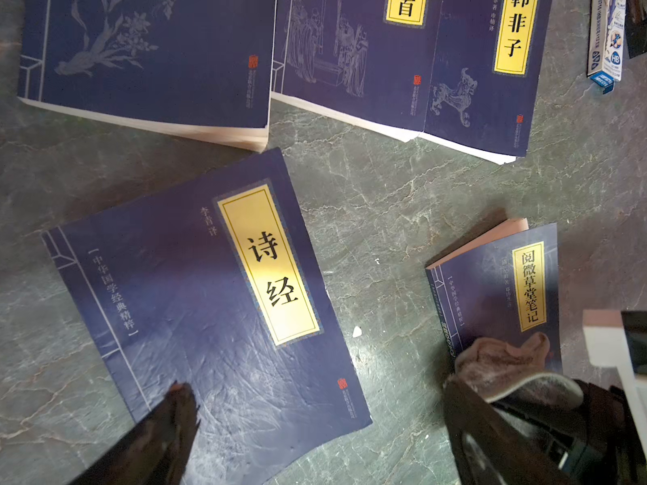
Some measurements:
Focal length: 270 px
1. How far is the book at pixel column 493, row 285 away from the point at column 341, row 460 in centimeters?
Close to 21.2 centimeters.
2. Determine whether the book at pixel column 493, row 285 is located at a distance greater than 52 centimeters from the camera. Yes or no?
No.
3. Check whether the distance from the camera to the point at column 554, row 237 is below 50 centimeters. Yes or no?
Yes.
